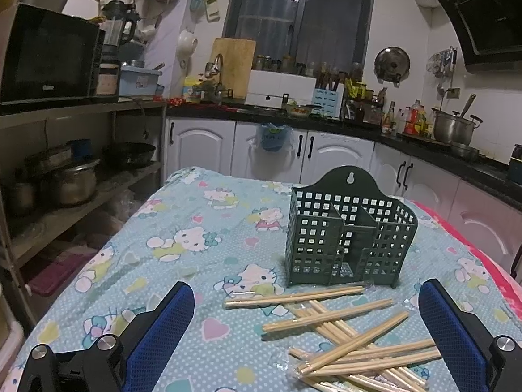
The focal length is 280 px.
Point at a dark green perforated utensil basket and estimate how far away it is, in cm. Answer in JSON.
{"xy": [348, 232], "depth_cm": 36.2}
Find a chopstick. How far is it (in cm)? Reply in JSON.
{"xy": [331, 315], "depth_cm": 31.3}
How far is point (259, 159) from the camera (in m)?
1.561
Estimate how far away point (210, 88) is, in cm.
170.3
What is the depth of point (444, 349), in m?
0.082
